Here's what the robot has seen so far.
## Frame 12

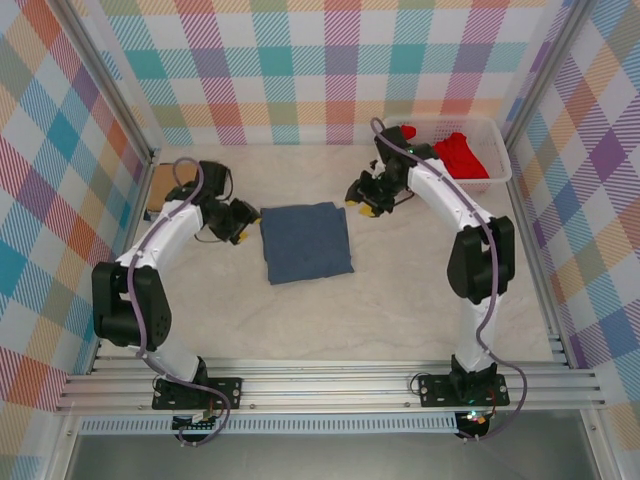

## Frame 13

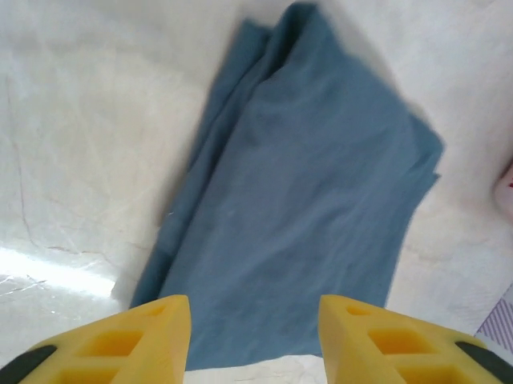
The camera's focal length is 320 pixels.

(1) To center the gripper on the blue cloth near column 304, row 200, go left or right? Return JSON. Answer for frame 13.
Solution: {"result": "right"}
